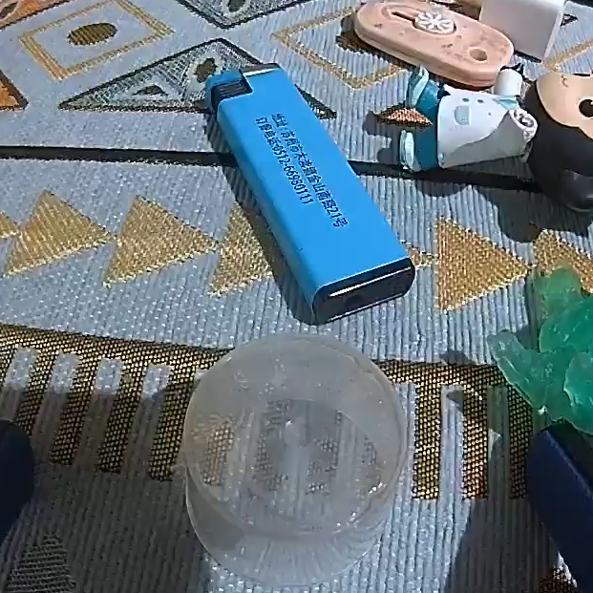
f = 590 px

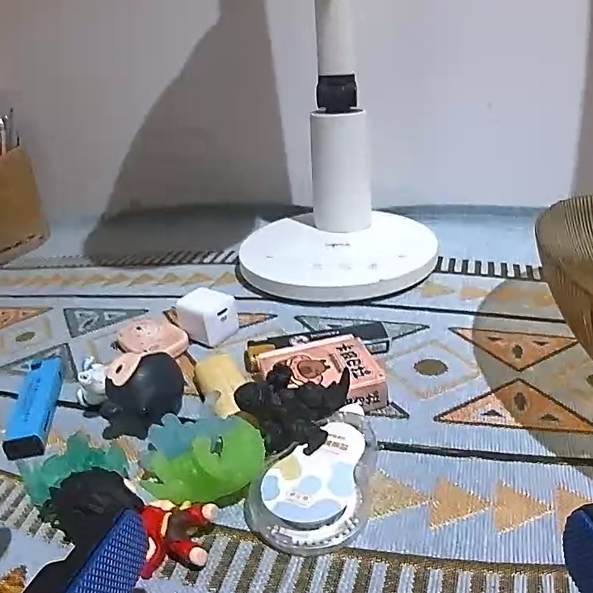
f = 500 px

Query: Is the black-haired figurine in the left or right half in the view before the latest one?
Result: right
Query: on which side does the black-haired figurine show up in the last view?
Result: left
